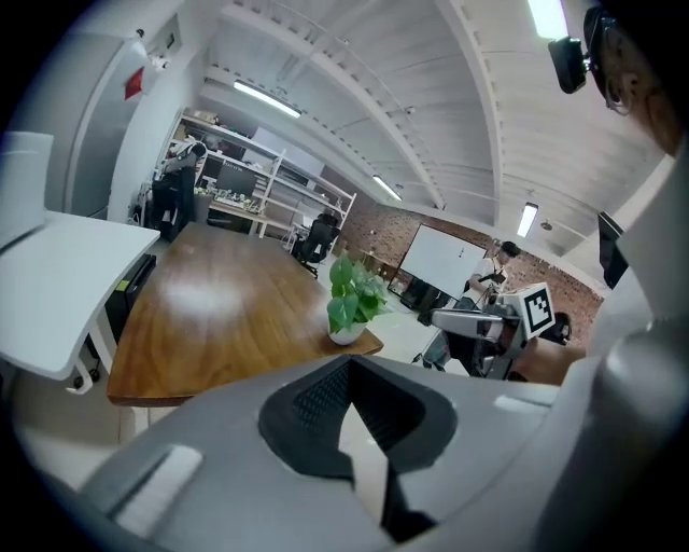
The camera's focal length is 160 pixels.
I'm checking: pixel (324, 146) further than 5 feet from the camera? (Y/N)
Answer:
Y.
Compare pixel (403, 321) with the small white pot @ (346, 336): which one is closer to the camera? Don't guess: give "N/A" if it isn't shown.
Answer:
The small white pot @ (346, 336).
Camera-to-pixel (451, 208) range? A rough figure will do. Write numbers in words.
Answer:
Twelve feet.
